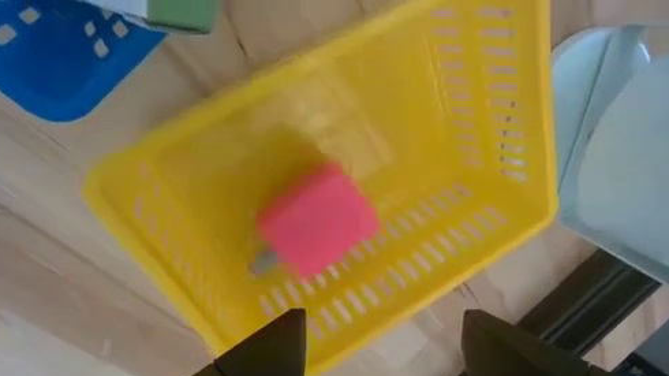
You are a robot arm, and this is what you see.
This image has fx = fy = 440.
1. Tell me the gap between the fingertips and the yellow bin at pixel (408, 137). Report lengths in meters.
0.125 metres
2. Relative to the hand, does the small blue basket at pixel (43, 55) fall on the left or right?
left
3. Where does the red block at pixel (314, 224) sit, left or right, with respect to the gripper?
left
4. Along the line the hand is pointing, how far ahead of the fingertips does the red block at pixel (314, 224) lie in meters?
0.064 metres
